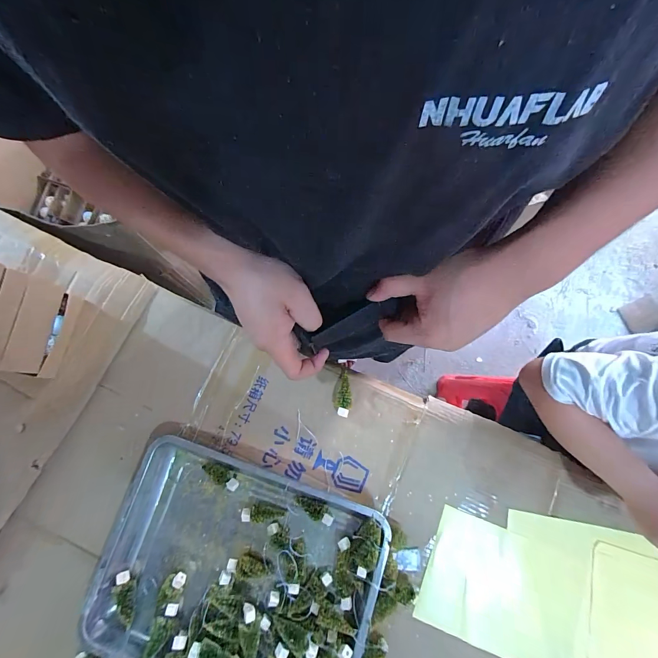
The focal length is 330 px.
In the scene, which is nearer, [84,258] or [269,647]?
[269,647]

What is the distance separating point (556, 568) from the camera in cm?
57.2

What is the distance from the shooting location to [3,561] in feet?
1.865

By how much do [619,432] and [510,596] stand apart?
1.104ft

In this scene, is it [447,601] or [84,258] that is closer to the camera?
[447,601]

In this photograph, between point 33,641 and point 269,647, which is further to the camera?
point 33,641

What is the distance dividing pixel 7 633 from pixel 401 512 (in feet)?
2.324

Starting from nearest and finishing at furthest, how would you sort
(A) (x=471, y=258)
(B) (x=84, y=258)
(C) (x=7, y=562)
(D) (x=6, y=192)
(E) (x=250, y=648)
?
(A) (x=471, y=258), (E) (x=250, y=648), (C) (x=7, y=562), (B) (x=84, y=258), (D) (x=6, y=192)

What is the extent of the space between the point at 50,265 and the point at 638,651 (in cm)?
126.8

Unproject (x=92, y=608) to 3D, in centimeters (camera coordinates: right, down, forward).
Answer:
(-38.1, 45.1, 53.5)

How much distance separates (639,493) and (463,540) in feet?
0.893

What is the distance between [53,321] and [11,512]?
0.342 metres

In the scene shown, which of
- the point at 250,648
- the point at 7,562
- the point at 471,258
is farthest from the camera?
the point at 7,562

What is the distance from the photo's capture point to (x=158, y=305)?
2.242ft

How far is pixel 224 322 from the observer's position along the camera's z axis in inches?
26.87

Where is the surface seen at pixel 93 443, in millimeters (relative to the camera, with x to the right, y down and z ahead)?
(-434, 210, 610)

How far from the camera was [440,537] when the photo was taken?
1.917 ft

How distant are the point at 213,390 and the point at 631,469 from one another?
2.289 ft

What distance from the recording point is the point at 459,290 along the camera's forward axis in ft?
0.901

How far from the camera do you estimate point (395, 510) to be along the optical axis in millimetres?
594

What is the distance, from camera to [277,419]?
2.078 feet

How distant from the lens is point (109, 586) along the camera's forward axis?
21.60 inches

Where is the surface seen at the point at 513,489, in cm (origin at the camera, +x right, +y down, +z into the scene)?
(33.4, 29.0, 60.0)
